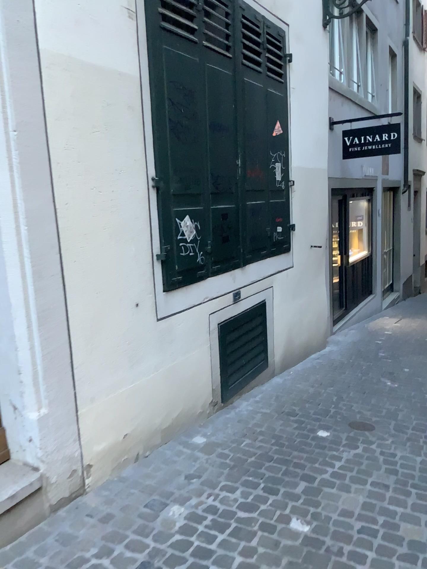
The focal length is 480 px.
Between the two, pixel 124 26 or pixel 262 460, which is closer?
pixel 124 26

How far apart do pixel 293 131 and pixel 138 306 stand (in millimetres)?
2770

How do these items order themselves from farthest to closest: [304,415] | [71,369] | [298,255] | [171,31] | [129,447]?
[298,255], [304,415], [171,31], [129,447], [71,369]

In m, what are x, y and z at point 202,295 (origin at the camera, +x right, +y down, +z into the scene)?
(-0.07, 0.12, 3.30)

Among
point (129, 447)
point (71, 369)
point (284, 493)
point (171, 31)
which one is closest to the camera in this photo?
point (71, 369)

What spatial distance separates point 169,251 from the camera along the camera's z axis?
2932mm

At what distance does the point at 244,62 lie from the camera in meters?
3.68

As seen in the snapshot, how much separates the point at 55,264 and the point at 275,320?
2.65m

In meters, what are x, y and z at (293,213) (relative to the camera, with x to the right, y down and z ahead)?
(0.79, -0.64, 4.67)

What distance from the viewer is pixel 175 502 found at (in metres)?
2.33

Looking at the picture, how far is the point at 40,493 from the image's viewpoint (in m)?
2.13

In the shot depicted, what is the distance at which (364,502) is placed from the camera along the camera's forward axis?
2391mm

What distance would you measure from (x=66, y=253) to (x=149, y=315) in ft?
2.39

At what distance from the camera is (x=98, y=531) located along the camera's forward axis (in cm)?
209

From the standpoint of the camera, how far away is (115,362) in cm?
255

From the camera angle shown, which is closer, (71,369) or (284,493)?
(71,369)

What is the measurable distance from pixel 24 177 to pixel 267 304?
2.64 meters

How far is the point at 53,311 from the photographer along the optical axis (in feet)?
7.14

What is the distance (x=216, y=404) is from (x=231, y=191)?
160 cm

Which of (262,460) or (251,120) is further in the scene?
(251,120)

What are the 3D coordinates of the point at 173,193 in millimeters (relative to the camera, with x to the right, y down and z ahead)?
(-240, -522, 2932)

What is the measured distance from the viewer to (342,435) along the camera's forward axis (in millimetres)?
3195

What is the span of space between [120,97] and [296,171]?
2574 mm
